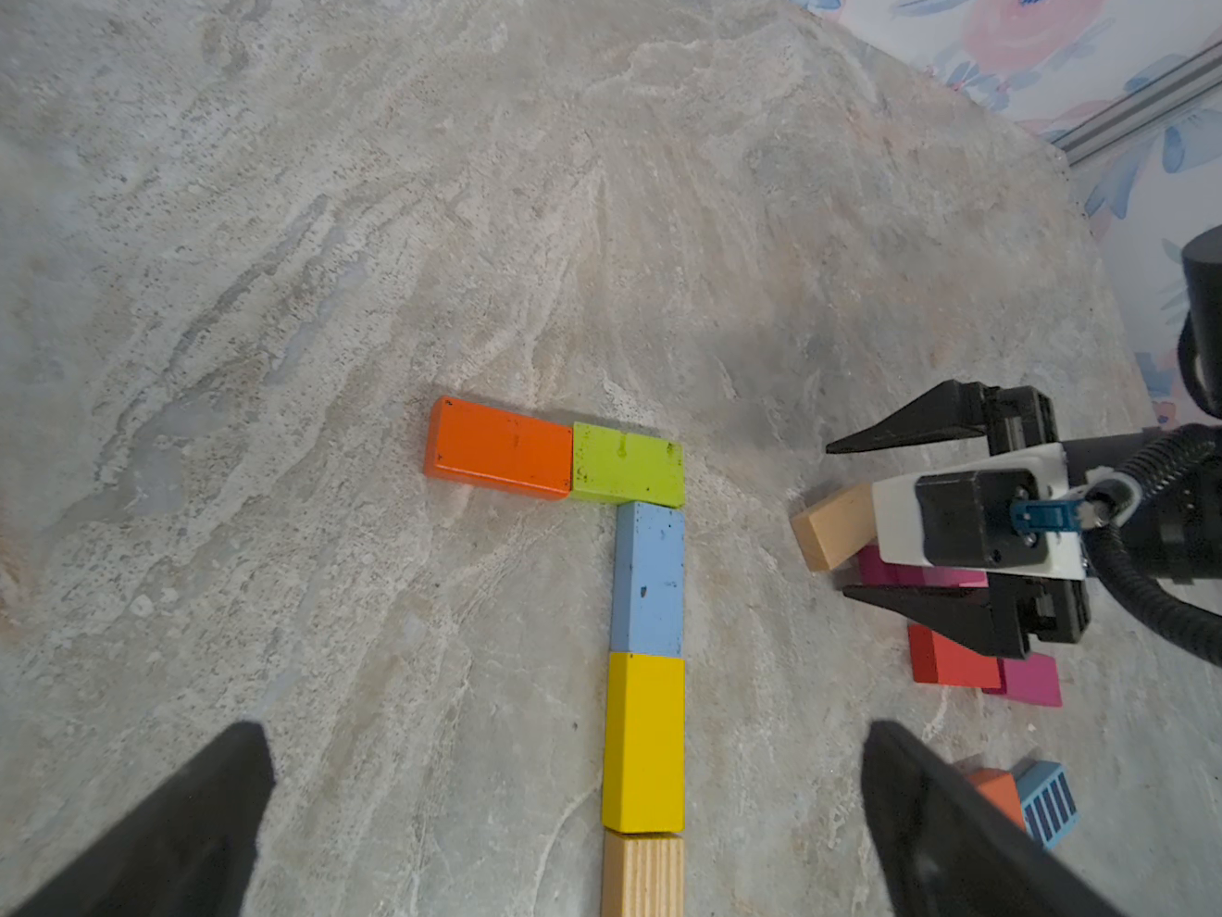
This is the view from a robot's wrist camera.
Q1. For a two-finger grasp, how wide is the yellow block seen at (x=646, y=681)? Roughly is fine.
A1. Looks like 33 mm.

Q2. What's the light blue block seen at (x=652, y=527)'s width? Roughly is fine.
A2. Something like 32 mm.

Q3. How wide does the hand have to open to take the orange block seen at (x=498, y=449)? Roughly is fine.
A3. 30 mm

